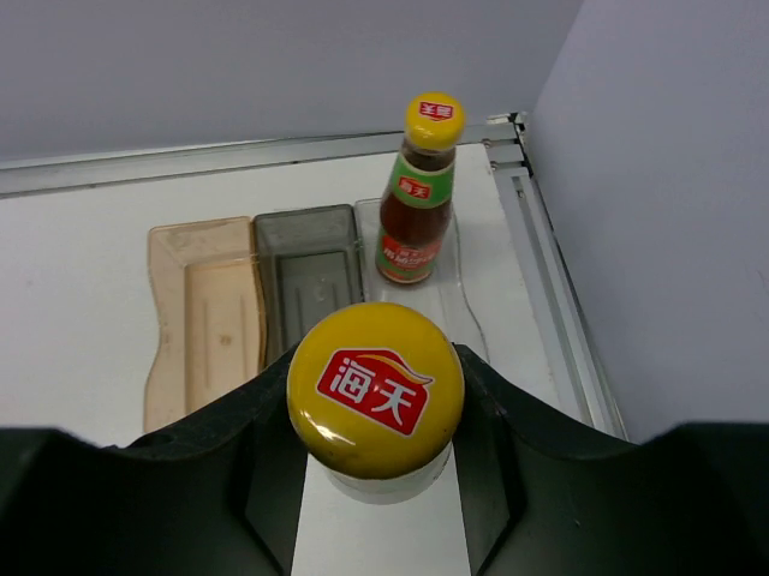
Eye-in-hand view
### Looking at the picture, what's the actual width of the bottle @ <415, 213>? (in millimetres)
approximately 40 millimetres

